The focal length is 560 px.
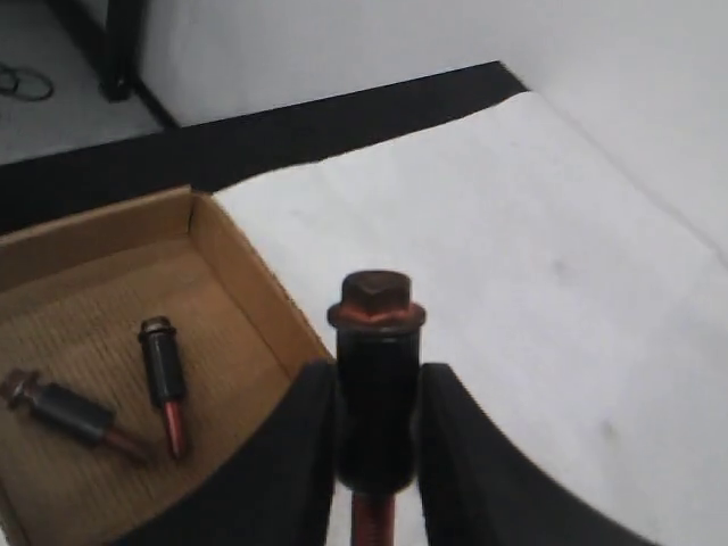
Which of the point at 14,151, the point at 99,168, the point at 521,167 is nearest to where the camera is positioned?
the point at 99,168

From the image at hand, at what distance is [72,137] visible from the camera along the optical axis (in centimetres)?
128.6

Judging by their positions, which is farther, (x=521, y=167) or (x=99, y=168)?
(x=521, y=167)

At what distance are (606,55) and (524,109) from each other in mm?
108

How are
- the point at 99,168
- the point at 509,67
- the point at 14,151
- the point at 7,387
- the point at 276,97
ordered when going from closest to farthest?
the point at 7,387 < the point at 99,168 < the point at 509,67 < the point at 276,97 < the point at 14,151

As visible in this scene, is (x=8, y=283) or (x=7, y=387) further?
(x=8, y=283)

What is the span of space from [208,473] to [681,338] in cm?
44.3

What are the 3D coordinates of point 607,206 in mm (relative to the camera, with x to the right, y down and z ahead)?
(262, -46, 611)

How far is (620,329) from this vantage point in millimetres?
501

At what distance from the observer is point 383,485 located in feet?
0.382

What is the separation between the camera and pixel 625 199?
0.631 metres

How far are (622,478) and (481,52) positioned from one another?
498 millimetres

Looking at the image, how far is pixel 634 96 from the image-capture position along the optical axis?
583 millimetres

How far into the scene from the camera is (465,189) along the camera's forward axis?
1.766 ft

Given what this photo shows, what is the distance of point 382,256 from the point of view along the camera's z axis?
44.3 cm

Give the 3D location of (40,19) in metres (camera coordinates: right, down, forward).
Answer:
(-0.839, -0.592, 1.465)

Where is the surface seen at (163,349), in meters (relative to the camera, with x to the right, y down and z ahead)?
(-0.111, 0.055, 0.310)

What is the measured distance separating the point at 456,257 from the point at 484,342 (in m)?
0.081

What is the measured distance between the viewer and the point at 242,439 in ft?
1.027

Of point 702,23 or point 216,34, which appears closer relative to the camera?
point 702,23

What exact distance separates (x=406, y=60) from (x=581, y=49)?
25.1cm

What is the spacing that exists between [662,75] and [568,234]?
0.181 m

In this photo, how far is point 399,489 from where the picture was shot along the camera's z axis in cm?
11.8
